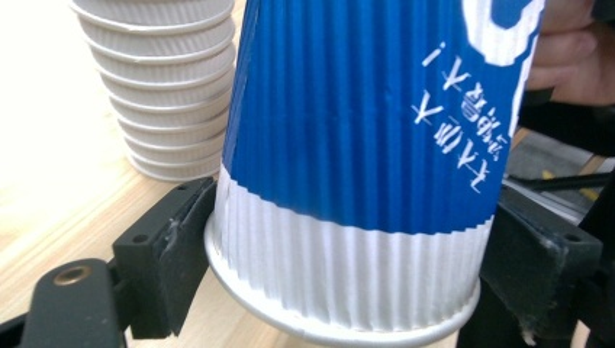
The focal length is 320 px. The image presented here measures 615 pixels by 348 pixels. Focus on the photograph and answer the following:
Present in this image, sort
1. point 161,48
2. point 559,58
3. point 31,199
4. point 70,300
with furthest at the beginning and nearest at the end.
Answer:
1. point 31,199
2. point 559,58
3. point 161,48
4. point 70,300

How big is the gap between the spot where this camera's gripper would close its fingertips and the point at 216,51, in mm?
106

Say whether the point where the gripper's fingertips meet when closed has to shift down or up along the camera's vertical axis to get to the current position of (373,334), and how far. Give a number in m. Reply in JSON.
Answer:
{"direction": "down", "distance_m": 0.025}

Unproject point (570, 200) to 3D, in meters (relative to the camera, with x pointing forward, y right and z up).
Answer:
(1.287, 1.084, -0.109)

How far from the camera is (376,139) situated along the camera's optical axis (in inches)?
2.11

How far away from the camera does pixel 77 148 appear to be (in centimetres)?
22.3

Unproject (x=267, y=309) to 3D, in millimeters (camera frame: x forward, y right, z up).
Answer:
(66, -9, -29)

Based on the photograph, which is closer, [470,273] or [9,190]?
[470,273]

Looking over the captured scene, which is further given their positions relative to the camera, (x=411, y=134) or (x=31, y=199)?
(x=31, y=199)

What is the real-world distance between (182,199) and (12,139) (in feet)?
0.736

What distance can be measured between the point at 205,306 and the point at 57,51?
11.29 inches

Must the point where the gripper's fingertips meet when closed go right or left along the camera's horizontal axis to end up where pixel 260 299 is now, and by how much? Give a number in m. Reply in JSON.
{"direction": "left", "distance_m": 0.020}

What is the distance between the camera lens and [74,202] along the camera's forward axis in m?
0.195

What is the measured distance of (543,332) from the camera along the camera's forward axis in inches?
2.42

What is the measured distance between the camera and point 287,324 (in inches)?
2.53

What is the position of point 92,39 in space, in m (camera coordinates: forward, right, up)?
(0.149, -0.103, 0.064)

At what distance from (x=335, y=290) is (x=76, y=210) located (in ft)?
0.645

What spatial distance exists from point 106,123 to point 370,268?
0.255 meters

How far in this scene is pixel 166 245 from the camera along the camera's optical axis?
0.217ft

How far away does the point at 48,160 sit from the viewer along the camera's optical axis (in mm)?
212

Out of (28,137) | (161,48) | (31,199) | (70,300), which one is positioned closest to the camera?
(70,300)

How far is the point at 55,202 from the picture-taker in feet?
0.634

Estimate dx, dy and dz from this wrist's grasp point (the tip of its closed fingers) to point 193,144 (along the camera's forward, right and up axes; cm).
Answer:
(8.4, -8.1, 2.6)

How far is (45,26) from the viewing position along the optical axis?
314mm

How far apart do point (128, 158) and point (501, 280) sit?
0.756ft
